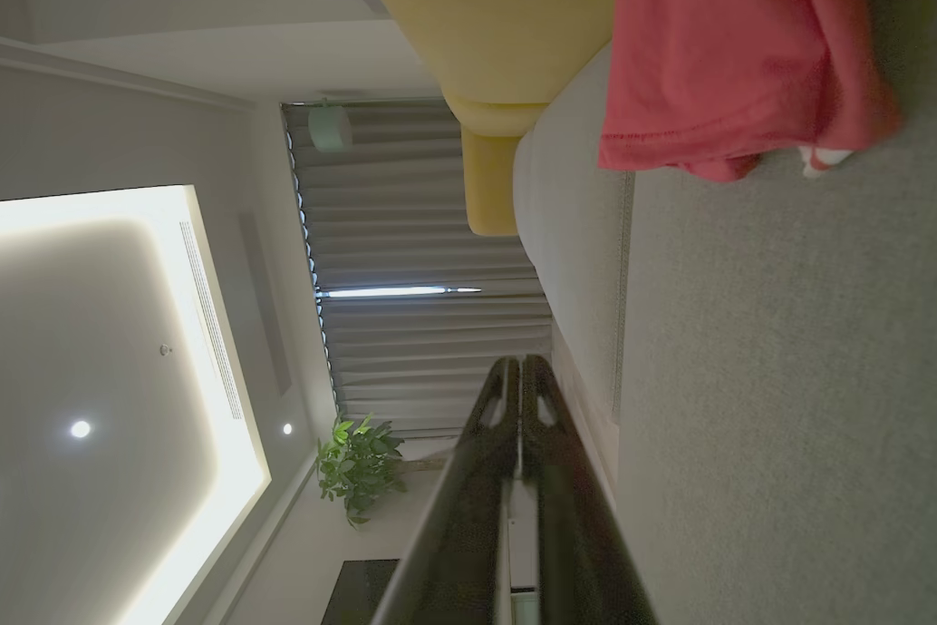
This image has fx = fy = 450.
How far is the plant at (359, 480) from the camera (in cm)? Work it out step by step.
True span ≈ 71.2 cm
Opposite edges: (356, 428), (363, 522)
Span in pixels = √((363 − 356)² + (522 − 428)²) = 94 px
Distance = focal length × true span ÷ span in pixels = 450 × 71.2 ÷ 94 = 340.9 cm
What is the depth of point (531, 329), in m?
3.990
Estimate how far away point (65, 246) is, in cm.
203.0
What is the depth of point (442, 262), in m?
3.754
